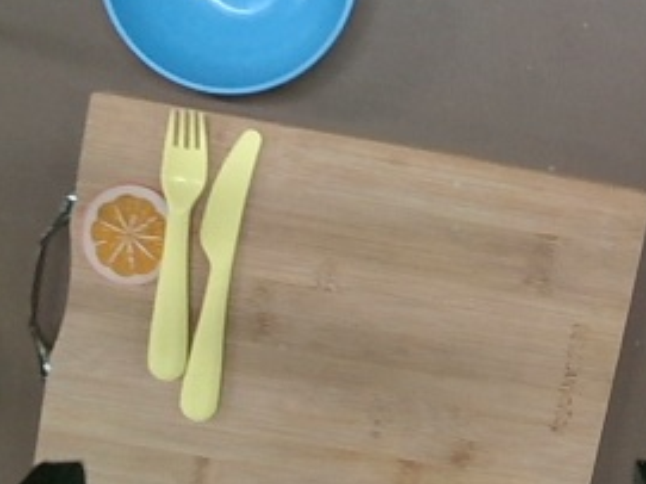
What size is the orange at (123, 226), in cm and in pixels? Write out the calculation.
True size ≈ 5.7 cm
Edge pixels: (123, 184), (123, 282)
Size in the image = 282 − 184 = 98 px
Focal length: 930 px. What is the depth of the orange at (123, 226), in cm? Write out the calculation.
Distance from the camera = focal length × true size ÷ size in the image = 930 × 5.7 ÷ 98 = 54.1 cm
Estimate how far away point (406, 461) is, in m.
0.552
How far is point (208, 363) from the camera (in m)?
0.538
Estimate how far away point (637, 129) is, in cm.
55.1
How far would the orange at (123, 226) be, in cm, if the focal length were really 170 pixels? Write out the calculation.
Distance from the camera = focal length × true size ÷ size in the image = 170 × 5.7 ÷ 98 = 9.9 cm
